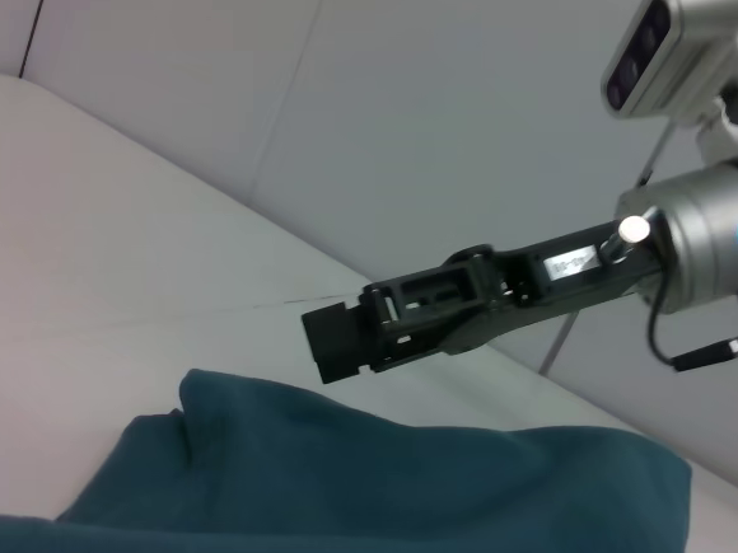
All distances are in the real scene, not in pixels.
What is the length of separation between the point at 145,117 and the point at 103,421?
26.31 inches

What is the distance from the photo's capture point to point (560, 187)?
2.408ft

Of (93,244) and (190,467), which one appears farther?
(93,244)

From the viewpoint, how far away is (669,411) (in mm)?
698

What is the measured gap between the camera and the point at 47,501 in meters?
0.31

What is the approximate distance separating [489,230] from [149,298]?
1.189 ft

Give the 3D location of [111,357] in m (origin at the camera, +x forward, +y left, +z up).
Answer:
(0.435, 0.144, -0.046)

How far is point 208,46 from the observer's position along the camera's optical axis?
3.010 feet

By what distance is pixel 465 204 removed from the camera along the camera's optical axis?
780 mm

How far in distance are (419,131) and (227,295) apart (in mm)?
304

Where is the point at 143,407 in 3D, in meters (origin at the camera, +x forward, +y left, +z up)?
(0.400, 0.116, -0.067)

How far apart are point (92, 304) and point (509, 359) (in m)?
0.41

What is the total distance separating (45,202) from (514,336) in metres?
0.44

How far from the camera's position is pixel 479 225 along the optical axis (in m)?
0.77

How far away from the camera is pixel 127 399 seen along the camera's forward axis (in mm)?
400

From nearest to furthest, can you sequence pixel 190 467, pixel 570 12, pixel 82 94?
pixel 190 467 → pixel 570 12 → pixel 82 94

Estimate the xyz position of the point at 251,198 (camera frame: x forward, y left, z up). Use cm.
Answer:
(90.4, 13.7, 9.1)

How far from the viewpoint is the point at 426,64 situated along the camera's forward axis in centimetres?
79.1

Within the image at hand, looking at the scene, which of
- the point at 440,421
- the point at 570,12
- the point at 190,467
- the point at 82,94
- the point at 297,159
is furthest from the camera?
the point at 82,94

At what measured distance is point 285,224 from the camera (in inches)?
34.72

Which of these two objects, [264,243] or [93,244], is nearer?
[93,244]

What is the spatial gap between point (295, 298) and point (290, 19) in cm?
36.4

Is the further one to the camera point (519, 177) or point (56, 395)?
point (519, 177)
